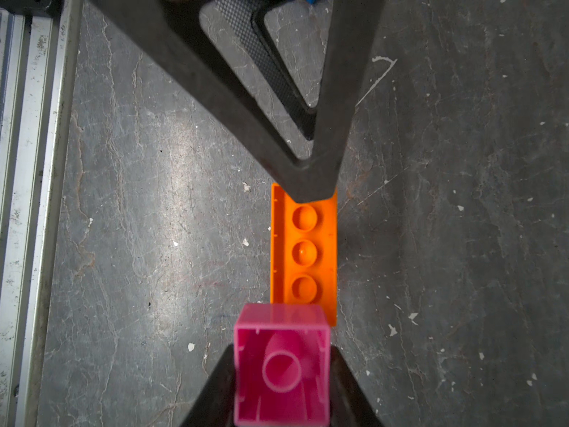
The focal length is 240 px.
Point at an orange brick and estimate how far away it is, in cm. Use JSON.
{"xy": [304, 223], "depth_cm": 11.8}
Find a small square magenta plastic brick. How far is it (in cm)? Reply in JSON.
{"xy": [280, 333], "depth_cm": 8.7}
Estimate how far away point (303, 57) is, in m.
0.250
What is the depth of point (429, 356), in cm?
24.2
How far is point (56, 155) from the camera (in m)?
0.253
